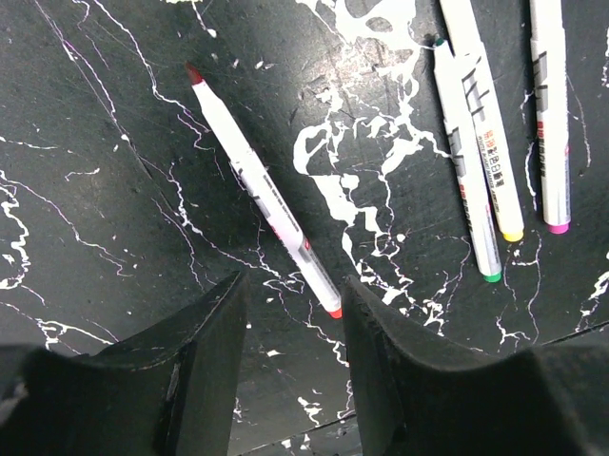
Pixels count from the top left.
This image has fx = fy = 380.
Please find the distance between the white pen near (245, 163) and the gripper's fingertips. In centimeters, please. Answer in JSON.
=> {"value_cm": 4.8}
